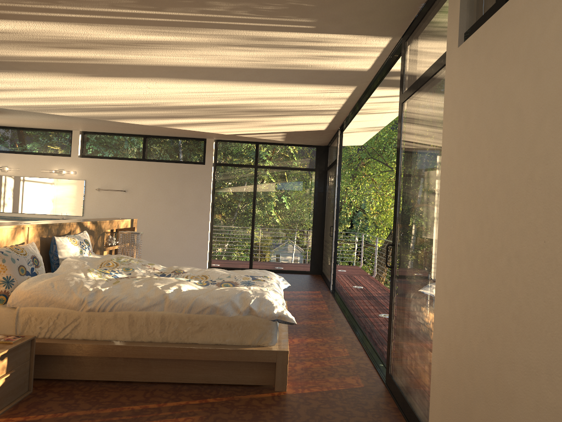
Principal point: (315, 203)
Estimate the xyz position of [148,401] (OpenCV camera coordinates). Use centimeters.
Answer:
(-100, 119, 292)

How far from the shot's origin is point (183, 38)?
121 inches

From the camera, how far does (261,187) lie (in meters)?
9.30

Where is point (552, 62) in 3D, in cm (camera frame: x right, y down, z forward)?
(69, -41, 141)

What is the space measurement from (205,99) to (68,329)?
2.45 metres

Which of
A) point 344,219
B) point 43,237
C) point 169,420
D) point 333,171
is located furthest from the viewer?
point 344,219

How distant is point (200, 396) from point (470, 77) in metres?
2.43

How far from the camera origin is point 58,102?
4.28 m

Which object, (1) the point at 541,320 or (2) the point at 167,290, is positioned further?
(2) the point at 167,290

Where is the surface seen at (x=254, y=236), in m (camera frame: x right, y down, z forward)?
(-1.16, 0.62, 9.27)

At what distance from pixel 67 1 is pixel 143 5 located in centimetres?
36

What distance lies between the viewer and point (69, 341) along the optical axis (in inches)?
124

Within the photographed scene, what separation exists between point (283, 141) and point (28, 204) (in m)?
4.86

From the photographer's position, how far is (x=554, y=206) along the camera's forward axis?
1.36 metres

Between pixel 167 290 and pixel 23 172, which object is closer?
pixel 167 290

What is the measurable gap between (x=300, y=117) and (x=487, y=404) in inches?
193

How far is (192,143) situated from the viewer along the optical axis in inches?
362

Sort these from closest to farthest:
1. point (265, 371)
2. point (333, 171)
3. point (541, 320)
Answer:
point (541, 320), point (265, 371), point (333, 171)

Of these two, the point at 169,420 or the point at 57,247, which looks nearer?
the point at 169,420

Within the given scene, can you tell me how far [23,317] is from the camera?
319 cm

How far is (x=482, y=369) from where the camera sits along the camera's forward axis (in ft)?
5.84

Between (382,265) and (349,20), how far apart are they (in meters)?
9.69

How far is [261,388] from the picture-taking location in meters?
3.23
